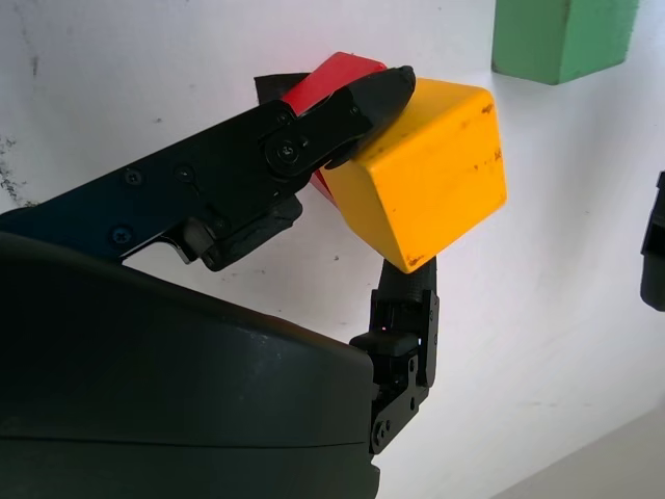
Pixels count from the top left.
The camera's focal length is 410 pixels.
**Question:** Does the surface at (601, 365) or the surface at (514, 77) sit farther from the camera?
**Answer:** The surface at (601, 365)

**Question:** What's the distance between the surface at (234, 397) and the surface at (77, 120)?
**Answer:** Approximately 15.1 cm

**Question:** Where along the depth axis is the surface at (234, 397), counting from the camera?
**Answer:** Approximately 6.5 cm

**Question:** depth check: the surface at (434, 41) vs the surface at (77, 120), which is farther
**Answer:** The surface at (434, 41)

